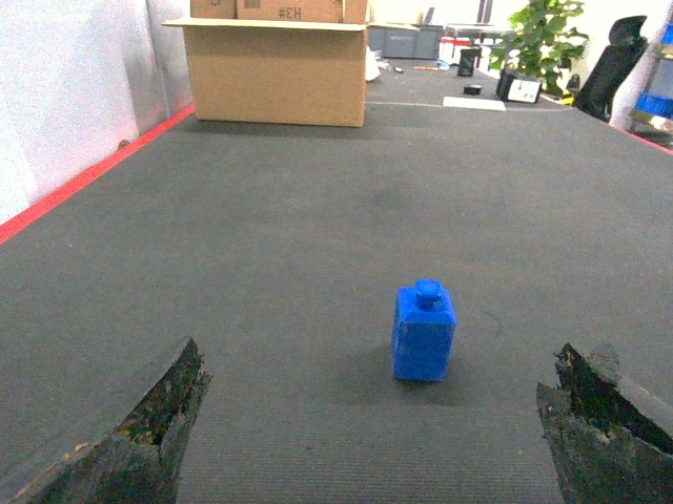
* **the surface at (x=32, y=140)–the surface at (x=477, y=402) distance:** 77.6 cm
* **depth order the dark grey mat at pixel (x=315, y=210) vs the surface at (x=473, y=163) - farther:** The surface at (x=473, y=163)
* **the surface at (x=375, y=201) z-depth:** 73.0 cm
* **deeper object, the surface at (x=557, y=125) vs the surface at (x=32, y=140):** The surface at (x=557, y=125)
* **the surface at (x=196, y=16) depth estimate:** 106.7 cm
